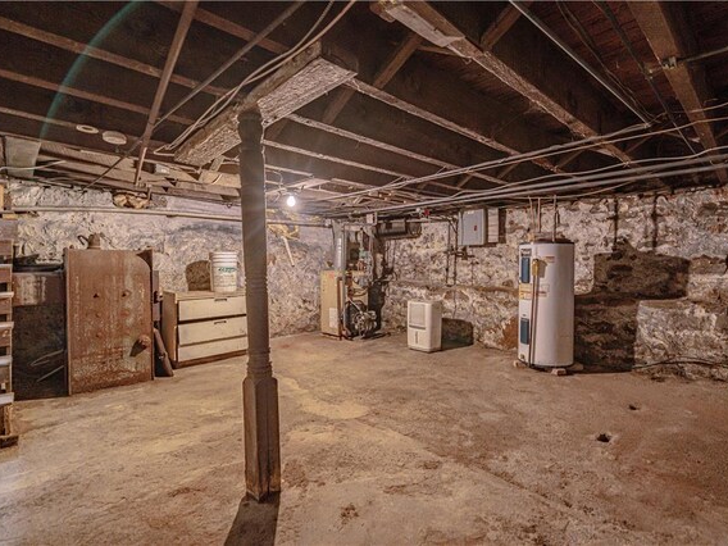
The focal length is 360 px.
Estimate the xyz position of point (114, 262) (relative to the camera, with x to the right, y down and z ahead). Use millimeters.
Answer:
(-2589, -115, 3840)

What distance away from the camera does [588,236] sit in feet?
15.0

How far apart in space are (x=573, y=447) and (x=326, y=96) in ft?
9.54

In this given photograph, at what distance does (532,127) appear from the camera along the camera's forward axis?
2.87 meters

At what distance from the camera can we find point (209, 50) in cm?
179

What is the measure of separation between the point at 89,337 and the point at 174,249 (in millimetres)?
1766

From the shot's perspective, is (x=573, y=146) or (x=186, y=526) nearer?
(x=186, y=526)

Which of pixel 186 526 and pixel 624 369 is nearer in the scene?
pixel 186 526

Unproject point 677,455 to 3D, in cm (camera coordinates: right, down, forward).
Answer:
(209, 121, 232)

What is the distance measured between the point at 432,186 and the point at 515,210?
154 centimetres

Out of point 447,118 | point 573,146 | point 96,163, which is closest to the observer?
point 447,118

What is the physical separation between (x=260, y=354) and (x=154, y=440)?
55.4 inches

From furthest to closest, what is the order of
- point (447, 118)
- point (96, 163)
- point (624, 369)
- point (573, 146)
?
point (624, 369)
point (96, 163)
point (573, 146)
point (447, 118)

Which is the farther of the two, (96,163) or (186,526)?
(96,163)

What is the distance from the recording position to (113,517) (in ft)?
6.22

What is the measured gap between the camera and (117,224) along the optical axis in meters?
4.66

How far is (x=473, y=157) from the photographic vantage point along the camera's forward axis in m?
3.35

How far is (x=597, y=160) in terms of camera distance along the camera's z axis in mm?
3726

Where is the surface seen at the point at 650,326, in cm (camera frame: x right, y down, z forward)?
(330, 61, 402)

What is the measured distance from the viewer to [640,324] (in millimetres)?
4096

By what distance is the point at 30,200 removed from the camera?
4132 mm

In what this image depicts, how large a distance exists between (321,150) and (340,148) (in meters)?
0.20

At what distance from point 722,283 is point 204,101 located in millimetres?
5126
